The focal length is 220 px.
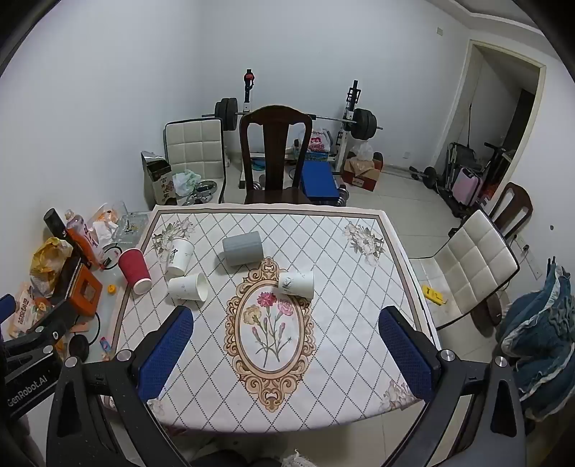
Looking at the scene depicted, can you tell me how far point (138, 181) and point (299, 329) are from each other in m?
1.096

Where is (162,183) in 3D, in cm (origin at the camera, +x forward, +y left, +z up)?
(104.4, 66.7, 32.9)

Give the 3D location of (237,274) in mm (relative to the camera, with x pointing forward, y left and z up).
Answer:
(593, 131, -84)

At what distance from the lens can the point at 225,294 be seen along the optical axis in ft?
1.809

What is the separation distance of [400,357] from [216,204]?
77.9 cm

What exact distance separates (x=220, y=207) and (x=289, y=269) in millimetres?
351

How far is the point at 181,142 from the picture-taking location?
122.9 cm

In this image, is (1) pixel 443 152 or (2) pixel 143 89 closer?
(2) pixel 143 89

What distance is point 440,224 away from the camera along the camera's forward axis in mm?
2025

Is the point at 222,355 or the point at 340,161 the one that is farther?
the point at 340,161

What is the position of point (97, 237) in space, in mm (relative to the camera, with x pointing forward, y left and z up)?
(557, 647, 22)

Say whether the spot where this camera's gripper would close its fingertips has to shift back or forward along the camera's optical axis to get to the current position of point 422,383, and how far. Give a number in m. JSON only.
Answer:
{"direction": "back", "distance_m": 0.068}

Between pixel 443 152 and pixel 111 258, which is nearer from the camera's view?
pixel 111 258

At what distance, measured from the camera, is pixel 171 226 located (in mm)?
689

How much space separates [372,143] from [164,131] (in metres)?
2.265

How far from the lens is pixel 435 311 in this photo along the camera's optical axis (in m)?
0.868

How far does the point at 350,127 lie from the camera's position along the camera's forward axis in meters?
1.897

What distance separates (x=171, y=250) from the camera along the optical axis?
1.817ft

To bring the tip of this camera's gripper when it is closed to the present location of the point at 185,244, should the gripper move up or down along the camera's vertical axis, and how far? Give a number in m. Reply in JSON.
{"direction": "up", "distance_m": 0.036}

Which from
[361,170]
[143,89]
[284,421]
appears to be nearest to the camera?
[284,421]

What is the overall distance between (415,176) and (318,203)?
6.190ft

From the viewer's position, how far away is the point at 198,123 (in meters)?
1.175

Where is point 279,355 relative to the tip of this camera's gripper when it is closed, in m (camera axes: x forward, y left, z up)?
(0.331, 0.015, -0.217)

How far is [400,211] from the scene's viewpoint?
2067 millimetres

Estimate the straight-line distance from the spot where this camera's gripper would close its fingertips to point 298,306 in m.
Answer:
0.436

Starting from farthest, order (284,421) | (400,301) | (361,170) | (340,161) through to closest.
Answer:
(340,161) → (361,170) → (400,301) → (284,421)

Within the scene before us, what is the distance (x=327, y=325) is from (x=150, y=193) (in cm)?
121.0
